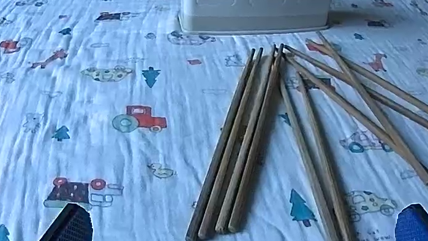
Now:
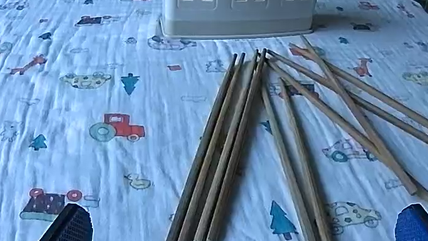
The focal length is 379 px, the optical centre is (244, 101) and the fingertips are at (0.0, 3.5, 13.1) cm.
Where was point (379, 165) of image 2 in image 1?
[395, 156]
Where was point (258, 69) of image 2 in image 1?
[275, 64]
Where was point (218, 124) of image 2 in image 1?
[238, 116]
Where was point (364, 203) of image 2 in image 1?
[380, 192]
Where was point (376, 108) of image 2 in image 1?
[392, 101]
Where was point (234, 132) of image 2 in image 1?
[253, 124]
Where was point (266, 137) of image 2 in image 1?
[284, 128]
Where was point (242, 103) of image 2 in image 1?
[261, 96]
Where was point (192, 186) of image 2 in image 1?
[213, 176]
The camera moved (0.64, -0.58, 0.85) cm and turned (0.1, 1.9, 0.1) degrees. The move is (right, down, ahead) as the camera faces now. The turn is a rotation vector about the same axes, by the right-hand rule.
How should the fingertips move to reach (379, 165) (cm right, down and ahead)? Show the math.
In image 1: (395, 156)
Lens distortion: too large to triangulate
Estimated depth ≈ 30.3 cm
Right of the camera ≈ 11.4 cm
Down from the camera ≈ 5.4 cm
Offset = (right, down, depth) - fingertips = (11.4, 5.4, 30.3) - (0.0, 3.5, 13.1) = (11.4, 1.9, 17.2) cm
Between the fingers? no
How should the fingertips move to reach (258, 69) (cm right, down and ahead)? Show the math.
In image 1: (275, 64)
Lens distortion: small
Corrected for the turn = (275, 64) rotated by (-0.1, -1.9, -0.1) degrees = (262, 65)
Shift in x = 262 - 258 = 4 px, too small to triangulate
Estimated depth ≈ 37.5 cm
Right of the camera = (x - centre x) * depth / focal length = (258 - 244) * 37.5 / 379 = 1.4 cm
Down from the camera = (y - centre y) * depth / focal length = (69 - 101) * 37.5 / 379 = -3.2 cm
Offset = (right, down, depth) - fingertips = (1.4, -3.2, 37.5) - (0.0, 3.5, 13.1) = (1.4, -6.7, 24.4) cm
Between the fingers? no
